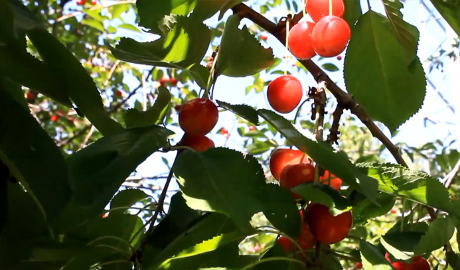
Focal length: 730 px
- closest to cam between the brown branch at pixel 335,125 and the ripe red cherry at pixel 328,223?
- The ripe red cherry.
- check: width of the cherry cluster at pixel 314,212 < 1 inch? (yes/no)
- No.
